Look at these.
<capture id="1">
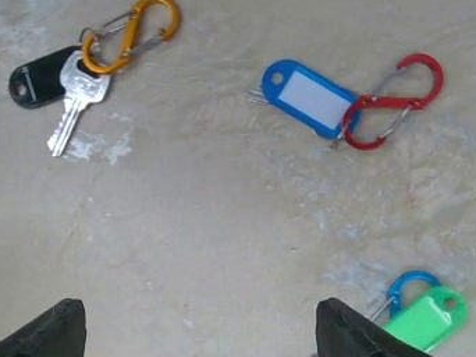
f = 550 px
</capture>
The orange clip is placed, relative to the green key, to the left in this shot.
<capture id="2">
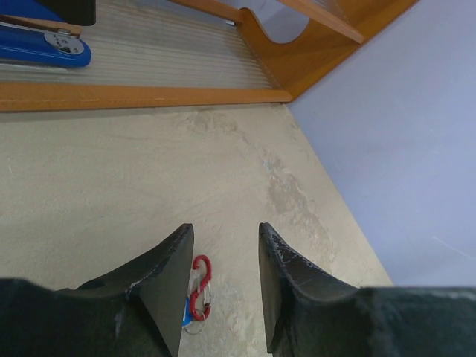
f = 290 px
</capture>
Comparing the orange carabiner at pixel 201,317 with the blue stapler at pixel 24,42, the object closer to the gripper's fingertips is the orange carabiner.
